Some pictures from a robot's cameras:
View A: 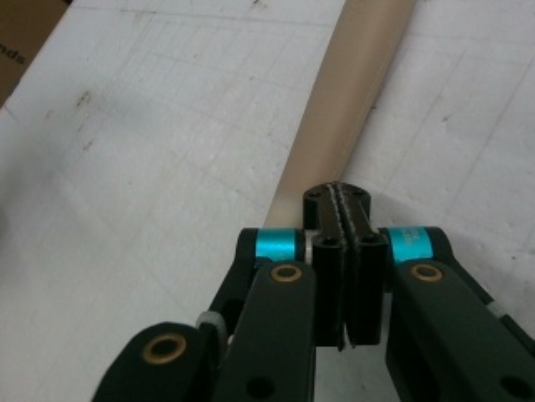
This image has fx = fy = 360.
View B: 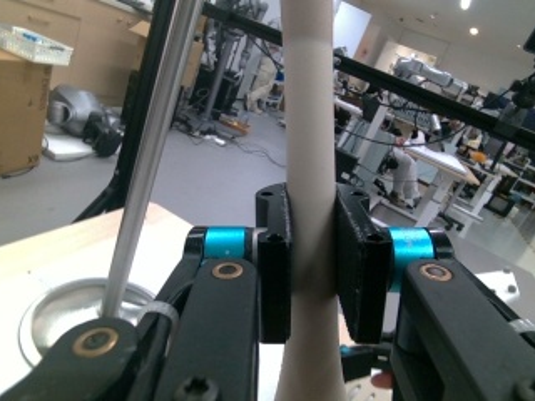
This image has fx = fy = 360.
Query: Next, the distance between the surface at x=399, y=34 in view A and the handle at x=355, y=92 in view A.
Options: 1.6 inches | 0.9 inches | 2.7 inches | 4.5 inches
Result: 1.6 inches
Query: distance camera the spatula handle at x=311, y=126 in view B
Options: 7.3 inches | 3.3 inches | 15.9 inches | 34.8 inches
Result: 3.3 inches
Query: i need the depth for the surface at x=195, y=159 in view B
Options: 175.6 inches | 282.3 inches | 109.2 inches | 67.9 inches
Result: 109.2 inches
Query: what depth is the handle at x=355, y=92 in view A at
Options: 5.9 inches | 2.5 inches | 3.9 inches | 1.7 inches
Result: 3.9 inches
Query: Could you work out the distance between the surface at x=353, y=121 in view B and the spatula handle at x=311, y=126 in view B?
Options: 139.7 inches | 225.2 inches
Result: 139.7 inches
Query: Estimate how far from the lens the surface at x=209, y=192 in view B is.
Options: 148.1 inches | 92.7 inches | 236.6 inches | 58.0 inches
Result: 92.7 inches
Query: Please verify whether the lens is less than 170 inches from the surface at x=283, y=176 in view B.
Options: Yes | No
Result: Yes
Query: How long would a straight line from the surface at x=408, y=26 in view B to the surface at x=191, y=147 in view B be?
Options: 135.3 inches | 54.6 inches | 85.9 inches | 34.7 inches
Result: 135.3 inches
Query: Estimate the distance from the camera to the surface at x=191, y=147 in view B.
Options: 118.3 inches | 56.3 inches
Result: 118.3 inches
